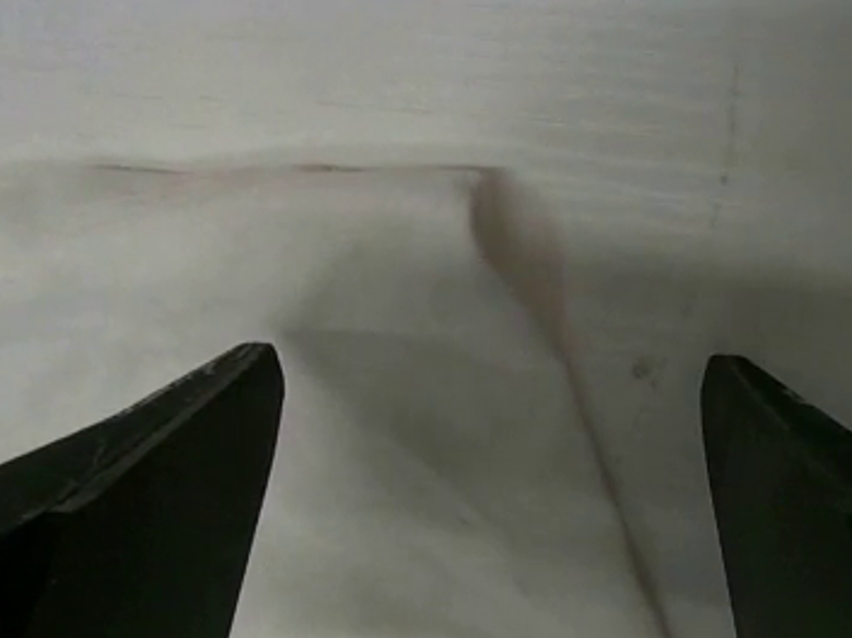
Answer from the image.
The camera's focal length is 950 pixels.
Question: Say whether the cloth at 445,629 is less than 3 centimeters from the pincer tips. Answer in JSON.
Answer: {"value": false}

